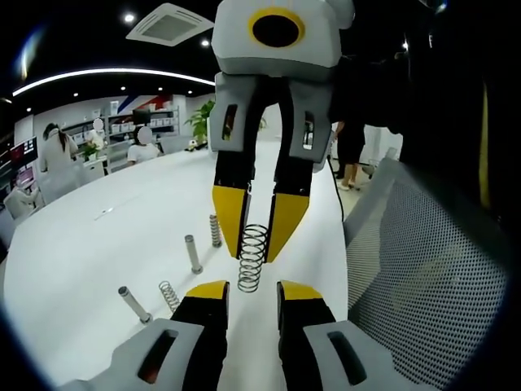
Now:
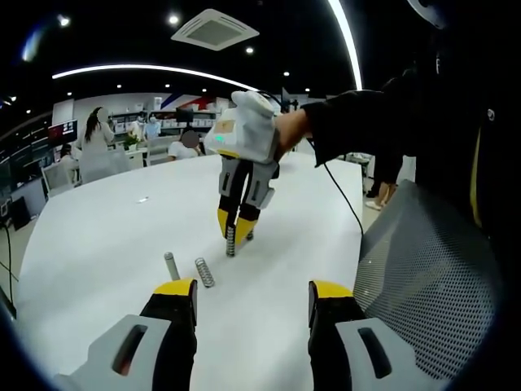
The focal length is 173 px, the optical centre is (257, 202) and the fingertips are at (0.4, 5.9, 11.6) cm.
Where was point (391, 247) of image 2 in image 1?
[381, 233]
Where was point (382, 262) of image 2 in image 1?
[373, 251]
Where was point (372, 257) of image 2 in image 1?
[359, 245]
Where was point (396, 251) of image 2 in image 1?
[388, 237]
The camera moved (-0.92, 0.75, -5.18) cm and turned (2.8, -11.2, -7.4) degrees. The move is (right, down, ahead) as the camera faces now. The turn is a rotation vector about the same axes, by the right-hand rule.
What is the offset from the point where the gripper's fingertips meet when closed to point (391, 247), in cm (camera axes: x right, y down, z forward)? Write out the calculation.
Same point in image 1: (381, 233)
Lens distortion: too large to triangulate
Depth ≈ 22.0 cm
Right of the camera ≈ 22.6 cm
Down from the camera ≈ 7.6 cm
From the fingertips = (right, down, depth) − fingertips = (22.6, 7.6, 22.0) − (0.4, 5.9, 11.6) = (22.2, 1.7, 10.4) cm
Between the fingers? no
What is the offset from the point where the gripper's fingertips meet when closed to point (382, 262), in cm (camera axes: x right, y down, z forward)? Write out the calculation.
Same point in image 1: (373, 251)
Lens distortion: too large to triangulate
Depth ≈ 21.7 cm
Right of the camera ≈ 20.5 cm
Down from the camera ≈ 9.9 cm
From the fingertips = (right, down, depth) − fingertips = (20.5, 9.9, 21.7) − (0.4, 5.9, 11.6) = (20.1, 4.0, 10.1) cm
Between the fingers? no
